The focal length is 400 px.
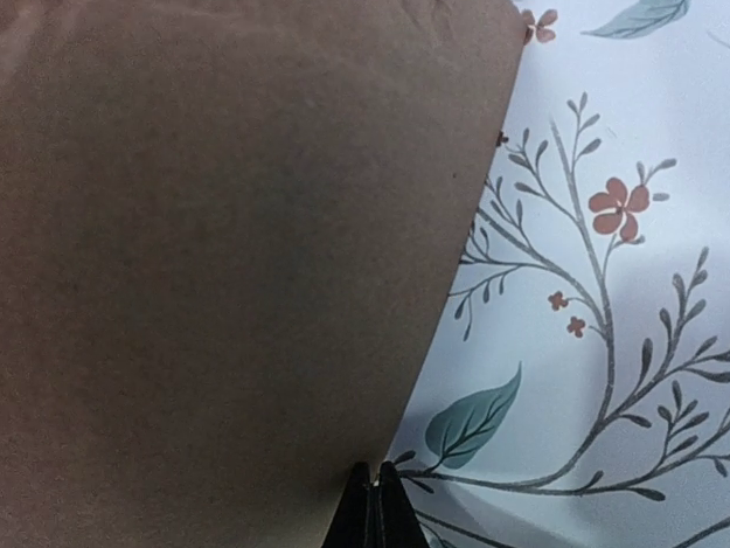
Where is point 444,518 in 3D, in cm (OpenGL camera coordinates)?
(2.0, -6.2, -8.8)

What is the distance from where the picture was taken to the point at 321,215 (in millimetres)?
60

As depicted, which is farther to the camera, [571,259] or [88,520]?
[571,259]

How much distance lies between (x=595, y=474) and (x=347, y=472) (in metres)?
0.058

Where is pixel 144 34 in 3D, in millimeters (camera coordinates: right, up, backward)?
(-25, 27, -34)

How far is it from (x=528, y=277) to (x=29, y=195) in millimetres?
86

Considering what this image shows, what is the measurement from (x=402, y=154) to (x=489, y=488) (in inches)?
2.97

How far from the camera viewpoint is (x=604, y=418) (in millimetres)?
66

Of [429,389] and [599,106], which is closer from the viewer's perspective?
[599,106]

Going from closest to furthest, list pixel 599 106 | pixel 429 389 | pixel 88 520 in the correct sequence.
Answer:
pixel 88 520, pixel 599 106, pixel 429 389

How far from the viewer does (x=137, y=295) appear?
44mm

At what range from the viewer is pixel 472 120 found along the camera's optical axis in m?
0.077

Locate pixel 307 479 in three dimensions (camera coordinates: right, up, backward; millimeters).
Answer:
(-13, -47, -82)

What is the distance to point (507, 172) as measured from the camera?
0.084 meters

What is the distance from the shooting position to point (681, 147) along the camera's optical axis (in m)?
0.057

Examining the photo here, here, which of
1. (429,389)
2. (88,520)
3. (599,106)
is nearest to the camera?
(88,520)

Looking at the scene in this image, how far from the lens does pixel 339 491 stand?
0.093 metres

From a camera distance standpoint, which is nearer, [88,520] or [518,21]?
[88,520]

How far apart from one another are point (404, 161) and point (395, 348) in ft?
0.132

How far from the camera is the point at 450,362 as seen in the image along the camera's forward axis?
9.1 centimetres

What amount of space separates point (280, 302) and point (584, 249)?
0.059 meters

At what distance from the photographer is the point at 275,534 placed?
81 mm

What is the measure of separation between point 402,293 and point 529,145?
1.71 inches
